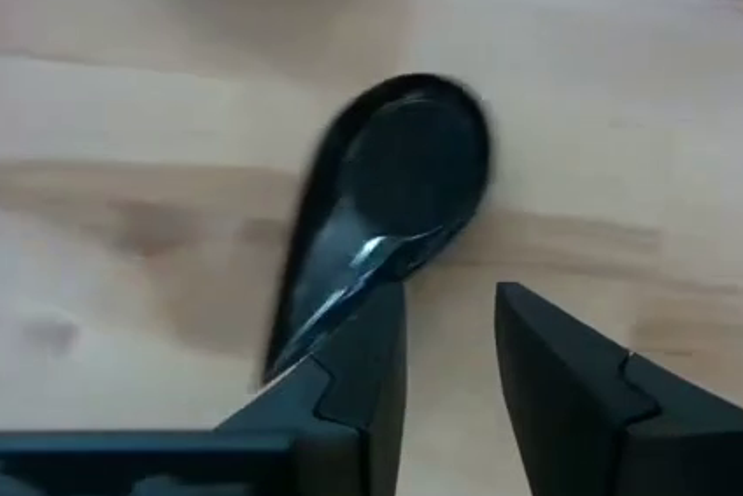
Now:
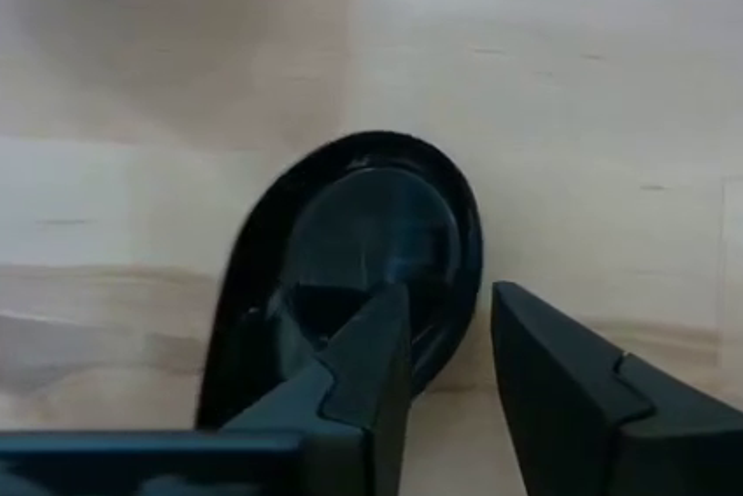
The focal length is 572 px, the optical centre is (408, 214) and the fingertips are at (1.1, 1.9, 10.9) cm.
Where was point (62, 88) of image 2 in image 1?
[191, 38]
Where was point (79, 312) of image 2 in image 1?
[193, 199]
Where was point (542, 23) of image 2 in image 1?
[545, 4]
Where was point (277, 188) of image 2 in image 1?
[347, 115]
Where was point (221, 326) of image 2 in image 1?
[301, 226]
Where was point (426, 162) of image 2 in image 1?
[456, 99]
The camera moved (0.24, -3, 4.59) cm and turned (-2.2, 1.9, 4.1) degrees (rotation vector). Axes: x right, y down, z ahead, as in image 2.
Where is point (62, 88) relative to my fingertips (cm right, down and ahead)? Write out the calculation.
In image 1: (191, 38)
Lens distortion: small
Without the rotation = (191, 38) rotated by (2.2, -1.9, -4.1) degrees = (153, 28)
Shift in x = 153 − 62 = 91 px
Pixels from centre = 153 − 408 = -255 px
Depth = (focal length × move right − pixels from centre × move ahead) ÷ shift = (572 × 0.24 − (-255) × 4.59) ÷ 91 = (137.28 − (-1170.45)) ÷ 91 = 1307.73 ÷ 91 = 14.4 cm
Right of the camera = (x − centre x) × depth ÷ focal length = (62 − 408) × 14.4 ÷ 572 = -8.7 cm
Down from the camera = (y − centre y) × depth ÷ focal length = (88 − 214) × 14.4 ÷ 572 = -3.2 cm
From the fingertips = (right, down, depth) − fingertips = (-8.7, -3.2, 14.4) − (1.1, 1.9, 10.9) = (-9.8, -5.1, 3.5) cm
Would the fingertips close on that exact spot? no
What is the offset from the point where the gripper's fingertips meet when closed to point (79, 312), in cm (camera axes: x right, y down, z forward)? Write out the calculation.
In image 1: (193, 199)
Lens distortion: small
Without the rotation = (193, 199) rotated by (2.2, -1.9, -4.1) degrees = (169, 193)
Shift in y = 193 − 312 = -119 px
Pixels from centre = 193 − 214 = -21 px
Depth = (focal length × move down − pixels from centre × move ahead) ÷ shift = (572 × (-3) − (-21) × 4.59) ÷ (-119) = (-1716 − (-96.39)) ÷ (-119) = -1619.61 ÷ (-119) = 13.6 cm
Right of the camera = (x − centre x) × depth ÷ focal length = (79 − 408) × 13.6 ÷ 572 = -7.8 cm
Down from the camera = (y − centre y) × depth ÷ focal length = (312 − 214) × 13.6 ÷ 572 = 2.3 cm
From the fingertips = (right, down, depth) − fingertips = (-7.8, 2.3, 13.6) − (1.1, 1.9, 10.9) = (-8.9, 0.4, 2.7) cm
Would the fingertips close on that exact spot? no
